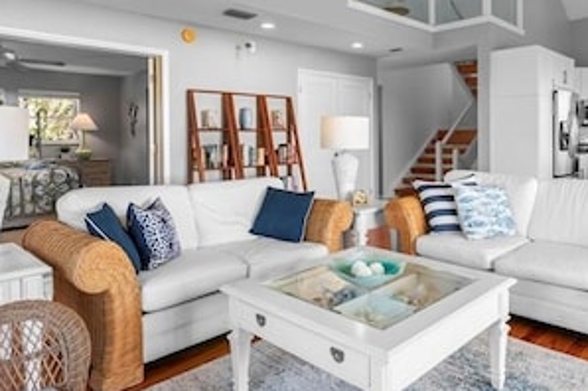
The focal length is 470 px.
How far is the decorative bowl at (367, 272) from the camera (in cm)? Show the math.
Edge pixels: (331, 268), (404, 268)
Physical size ≈ 36.0 cm
Size in pixels = 404 − 331 = 73 px
Depth = focal length × physical size ÷ size in pixels = 470 × 36.0 ÷ 73 = 231.8 cm
